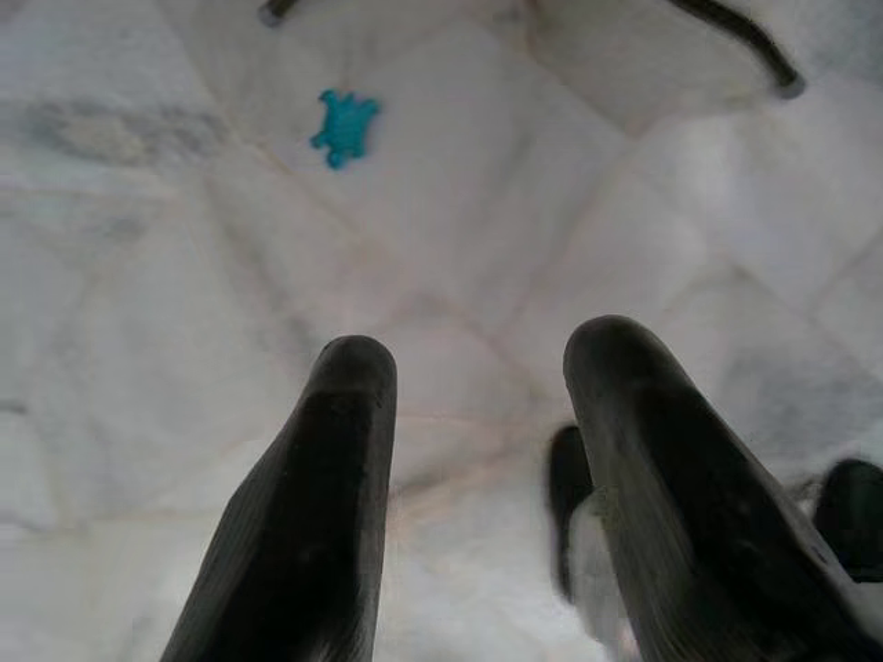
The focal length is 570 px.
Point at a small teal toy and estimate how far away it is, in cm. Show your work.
Position in the image: (348, 116)
Edges: (330, 166), (352, 94)
Size in pixels = sqrt((352 - 330)^2 + (166 - 94)^2) = 75 px
True size: about 9.7 cm
Distance from the camera = focal length * true size / size in pixels = 570 * 9.7 / 75 = 73.7 cm
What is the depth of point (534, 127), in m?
0.689
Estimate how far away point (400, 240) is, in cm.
68.7
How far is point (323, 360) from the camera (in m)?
0.097
